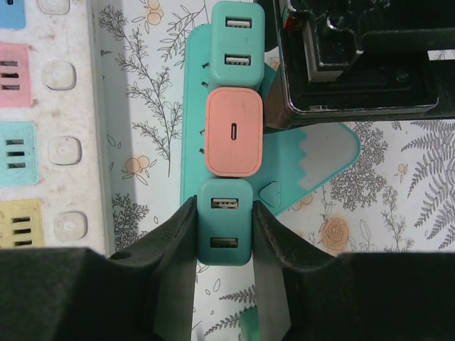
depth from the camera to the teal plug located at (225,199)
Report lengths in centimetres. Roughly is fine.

Estimated at 13 cm.

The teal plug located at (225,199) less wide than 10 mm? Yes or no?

no

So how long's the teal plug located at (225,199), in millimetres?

Estimated 39 mm.

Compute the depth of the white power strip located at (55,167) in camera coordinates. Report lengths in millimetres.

It's roughly 153 mm from the lens.

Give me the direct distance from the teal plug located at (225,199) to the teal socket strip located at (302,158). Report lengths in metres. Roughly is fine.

Straight line: 0.07 m.

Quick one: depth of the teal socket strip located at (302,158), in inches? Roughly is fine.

The depth is 7 in.

